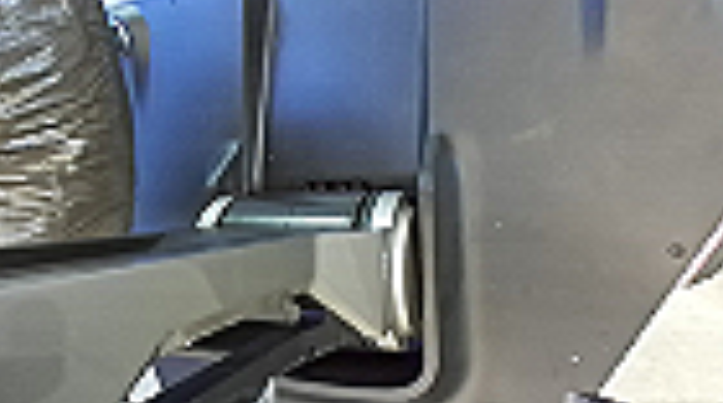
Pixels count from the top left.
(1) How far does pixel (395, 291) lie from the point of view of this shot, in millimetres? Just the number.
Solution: 336
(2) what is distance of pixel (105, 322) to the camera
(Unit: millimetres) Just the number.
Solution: 155
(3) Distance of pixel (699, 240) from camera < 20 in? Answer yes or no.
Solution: yes
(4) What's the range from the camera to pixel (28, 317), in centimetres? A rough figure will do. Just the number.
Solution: 14
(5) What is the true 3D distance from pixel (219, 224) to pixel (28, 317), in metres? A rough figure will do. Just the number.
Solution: 0.25
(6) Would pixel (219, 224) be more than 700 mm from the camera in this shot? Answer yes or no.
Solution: no
